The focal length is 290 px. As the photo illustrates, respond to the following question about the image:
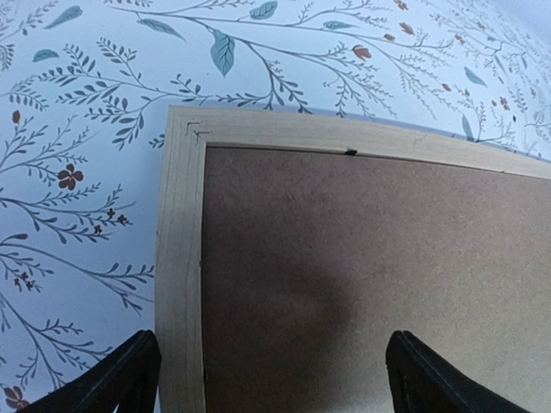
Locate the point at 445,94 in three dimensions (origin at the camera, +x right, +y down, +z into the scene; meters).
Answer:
(0.138, -0.087, 0.197)

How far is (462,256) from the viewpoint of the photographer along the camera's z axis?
0.515 feet

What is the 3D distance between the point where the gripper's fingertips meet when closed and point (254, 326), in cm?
3.2

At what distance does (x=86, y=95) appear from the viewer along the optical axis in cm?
13.8

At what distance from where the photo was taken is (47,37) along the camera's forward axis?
14.2 centimetres

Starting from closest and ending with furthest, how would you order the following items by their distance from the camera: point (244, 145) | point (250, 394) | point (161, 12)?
1. point (250, 394)
2. point (244, 145)
3. point (161, 12)

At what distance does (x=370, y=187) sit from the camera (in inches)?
6.04

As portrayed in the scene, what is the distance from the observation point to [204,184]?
13.5 centimetres

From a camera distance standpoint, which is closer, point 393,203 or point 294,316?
point 294,316

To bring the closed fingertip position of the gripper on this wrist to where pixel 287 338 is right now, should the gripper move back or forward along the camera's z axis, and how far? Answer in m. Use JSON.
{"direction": "forward", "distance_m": 0.031}

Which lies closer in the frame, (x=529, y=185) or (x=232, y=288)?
(x=232, y=288)

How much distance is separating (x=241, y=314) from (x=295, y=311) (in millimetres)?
25

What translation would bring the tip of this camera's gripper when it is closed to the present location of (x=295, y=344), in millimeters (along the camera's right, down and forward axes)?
(10, 14, 31)

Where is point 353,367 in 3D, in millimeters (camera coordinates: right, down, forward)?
(40, 83, 127)

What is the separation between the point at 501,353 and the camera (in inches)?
5.84

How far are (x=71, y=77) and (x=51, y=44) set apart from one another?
43 millimetres

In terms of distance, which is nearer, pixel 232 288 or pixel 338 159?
pixel 232 288

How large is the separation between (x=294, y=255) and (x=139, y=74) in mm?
133

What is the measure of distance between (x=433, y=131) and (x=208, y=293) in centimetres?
17.7

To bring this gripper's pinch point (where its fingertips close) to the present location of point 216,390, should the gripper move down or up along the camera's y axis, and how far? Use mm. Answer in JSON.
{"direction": "down", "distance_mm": 33}

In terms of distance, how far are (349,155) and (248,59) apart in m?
0.084

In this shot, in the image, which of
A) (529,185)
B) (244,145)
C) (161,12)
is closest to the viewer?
(244,145)

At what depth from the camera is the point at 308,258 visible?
0.449 feet

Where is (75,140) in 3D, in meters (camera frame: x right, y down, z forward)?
(-0.106, -0.033, 0.131)

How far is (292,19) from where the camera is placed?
18.2 centimetres

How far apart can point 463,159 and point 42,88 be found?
0.281 metres

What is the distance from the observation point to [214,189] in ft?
0.447
